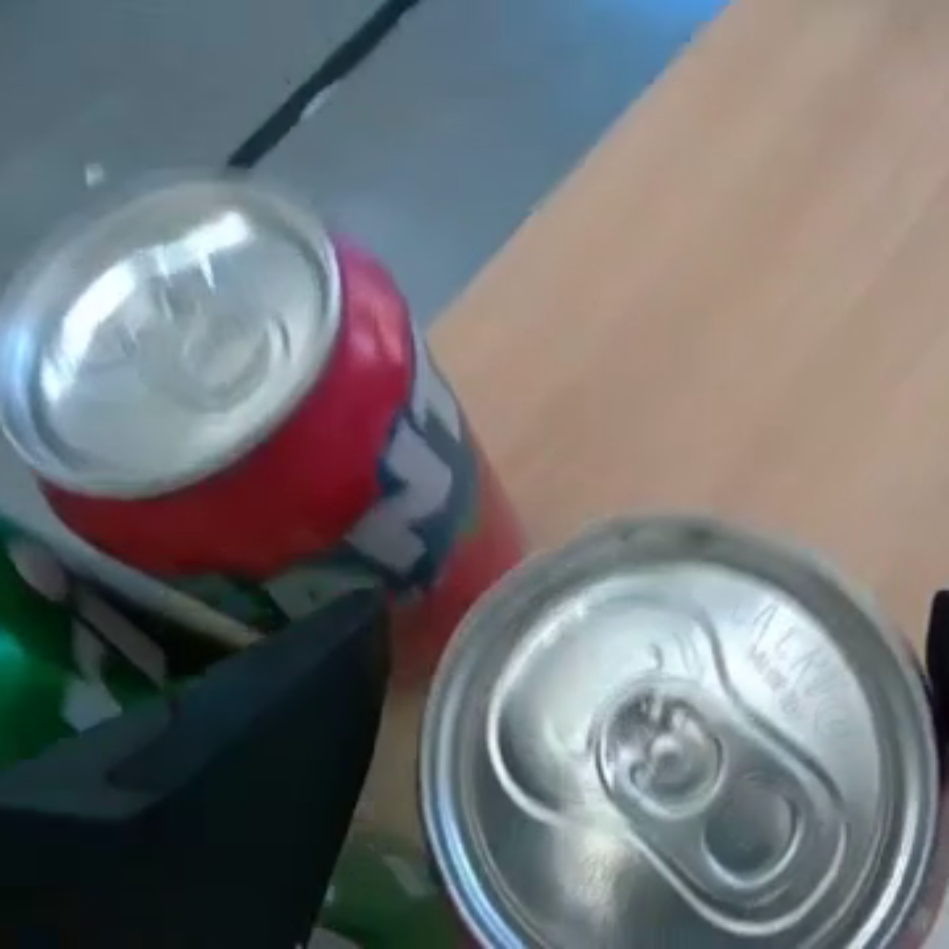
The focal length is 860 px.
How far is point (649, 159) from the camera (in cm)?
29.0
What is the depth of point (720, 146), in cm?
28.8
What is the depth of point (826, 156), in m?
0.28
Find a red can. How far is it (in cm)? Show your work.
Position in the image: (230, 412)
Endpoints: (155, 573), (378, 266)
Size in the image = √((378 - 155)² + (573 - 266)²) = 379 px
True size ≈ 5.9 cm
Depth = focal length × true size / size in the image = 860 × 5.9 / 379 = 13.4 cm
